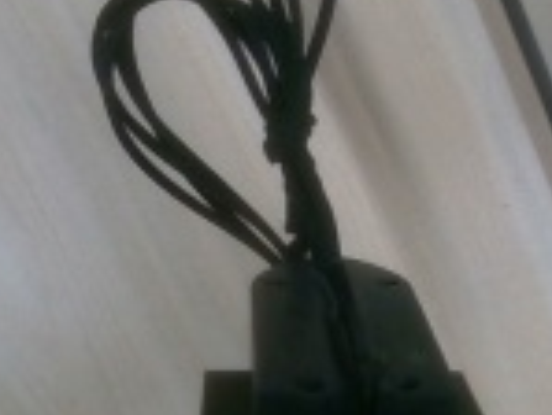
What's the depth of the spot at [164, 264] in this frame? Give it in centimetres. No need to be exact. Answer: 22
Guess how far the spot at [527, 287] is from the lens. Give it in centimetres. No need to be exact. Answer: 22
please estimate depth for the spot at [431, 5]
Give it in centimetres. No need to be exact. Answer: 20
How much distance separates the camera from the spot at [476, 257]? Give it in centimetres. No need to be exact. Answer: 22
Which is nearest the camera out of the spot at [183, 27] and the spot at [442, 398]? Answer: spot at [442, 398]
